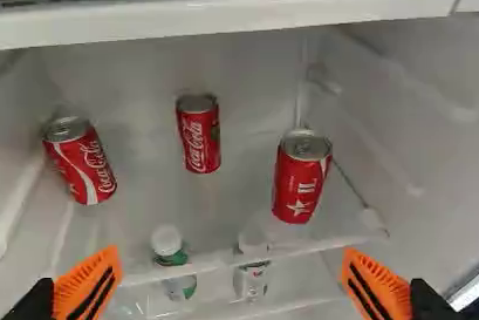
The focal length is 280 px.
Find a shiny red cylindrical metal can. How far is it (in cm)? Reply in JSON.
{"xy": [73, 145], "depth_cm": 31.4}
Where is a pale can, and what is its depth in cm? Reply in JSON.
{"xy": [198, 110], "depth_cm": 35.1}
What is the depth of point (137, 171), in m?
0.521
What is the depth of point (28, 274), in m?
0.278
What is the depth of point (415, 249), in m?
0.300
